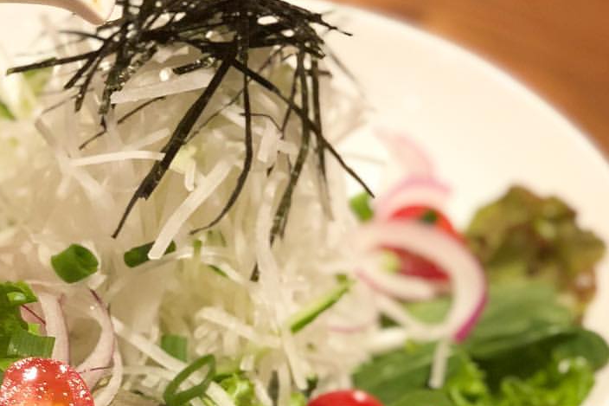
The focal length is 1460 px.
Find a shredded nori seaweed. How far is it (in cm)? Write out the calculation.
Position in the image: (218, 47)
Edge pixels: (73, 30), (364, 184)
Size in pixels = √((364 - 73)² + (184 - 30)²) = 329 px
True size ≈ 7.9 cm
Depth = focal length · true size / size in pixels = 1460 · 7.9 / 329 = 35.1 cm
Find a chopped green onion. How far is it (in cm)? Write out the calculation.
Position in the image: (319, 305)
Edge pixels: (290, 331), (350, 280)
Size in pixels = √((350 - 290)² + (331 - 280)²) = 79 px
True size ≈ 1.9 cm
Depth = focal length · true size / size in pixels = 1460 · 1.9 / 79 = 35.1 cm
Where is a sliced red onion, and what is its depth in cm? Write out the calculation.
Position in the image: (444, 258)
Edge pixels: (396, 221), (479, 316)
Size in pixels = √((479 - 396)² + (316 - 221)²) = 126 px
True size ≈ 3.5 cm
Depth = focal length · true size / size in pixels = 1460 · 3.5 / 126 = 40.6 cm
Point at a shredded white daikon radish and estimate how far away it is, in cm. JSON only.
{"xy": [180, 228], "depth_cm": 33.5}
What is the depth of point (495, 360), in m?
0.383
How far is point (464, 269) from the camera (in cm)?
40.2
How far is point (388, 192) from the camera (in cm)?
42.5
